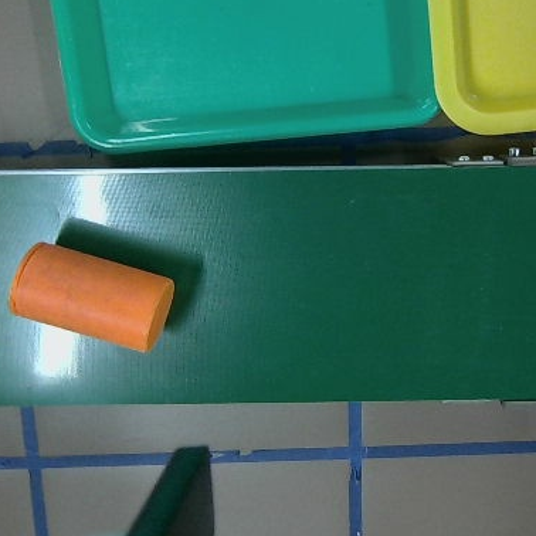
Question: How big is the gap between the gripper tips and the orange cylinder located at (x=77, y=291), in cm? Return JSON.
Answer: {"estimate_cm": 28.9}

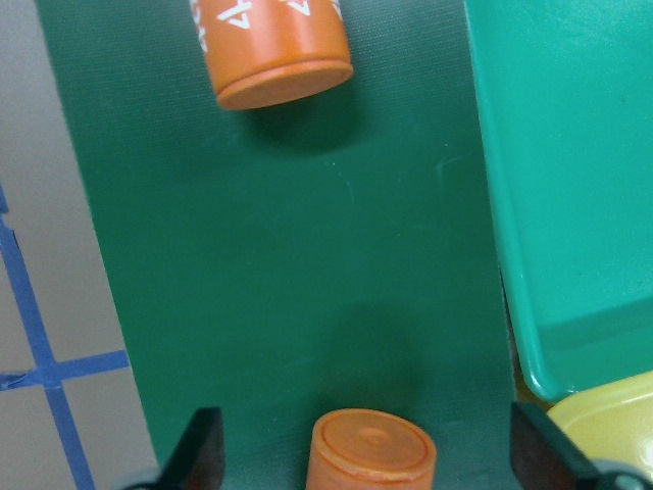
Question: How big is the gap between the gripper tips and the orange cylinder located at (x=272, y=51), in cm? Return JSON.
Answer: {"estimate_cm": 11.8}

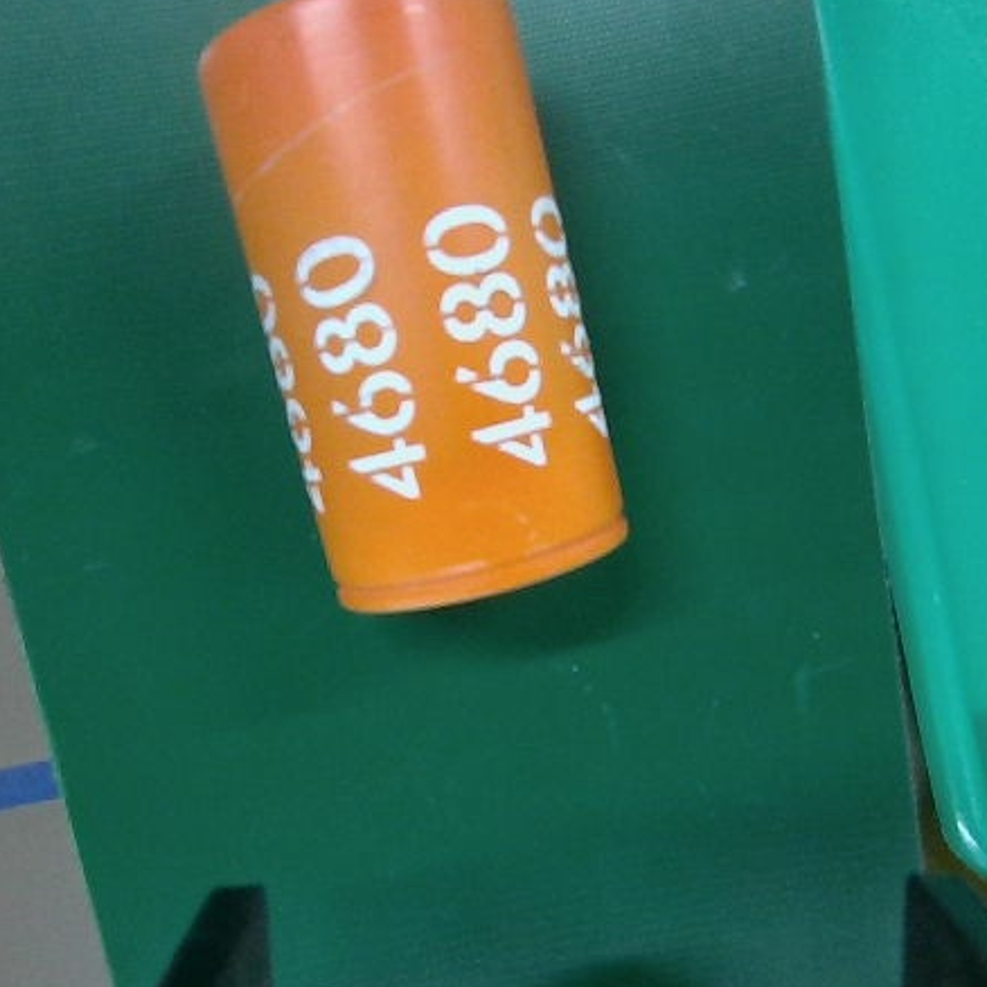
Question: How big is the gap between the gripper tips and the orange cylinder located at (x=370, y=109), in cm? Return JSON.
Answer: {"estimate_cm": 11.8}

